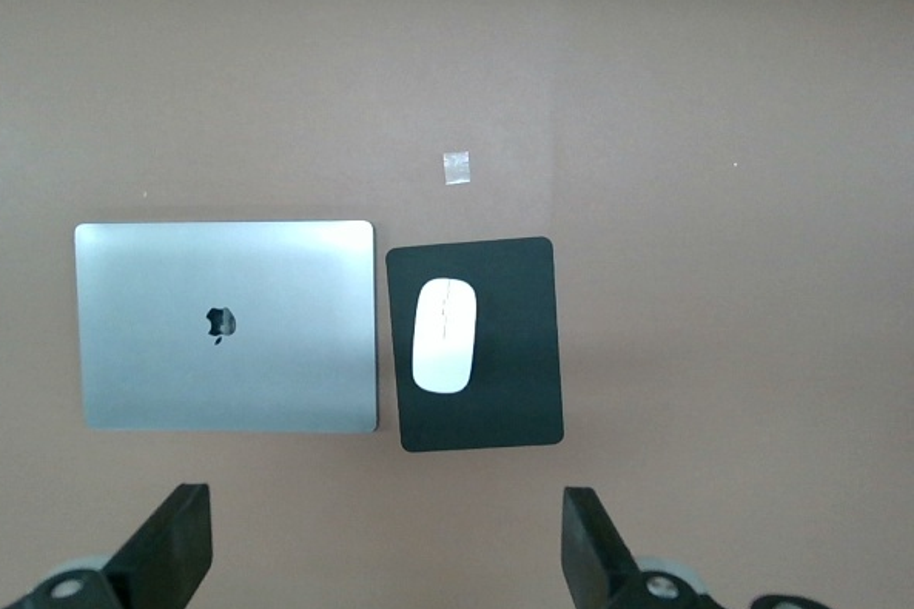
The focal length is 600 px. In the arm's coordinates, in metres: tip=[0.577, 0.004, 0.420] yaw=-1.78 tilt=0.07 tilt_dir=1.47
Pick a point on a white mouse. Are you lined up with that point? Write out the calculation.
White mouse: pixel (446, 299)
Spot straight below the gripper: (445, 297)
Offset right in the picture ≈ -0.001 m
Offset up in the picture ≈ -0.002 m
Picture right, in the arm's axes = (cos(yaw), sin(yaw)) = (cos(-1.78), sin(-1.78)) = (-0.208, -0.978)
Picture up, in the arm's axes = (-sin(yaw), cos(yaw)) = (0.978, -0.208)
Move = offset right · picture right + offset up · picture up = -0.001 · (-0.208, -0.978) + (-0.002) · (0.978, -0.208) = (-0.002, 0.001) m
New position = tip + move = (0.577, 0.004) + (-0.002, 0.001) = (0.575, 0.005) m
Length of the move = √((-0.002)² + 0.001²) = 0.002 m
Lined up (within 0.02 m)? 0.002 < 0.02, so yes
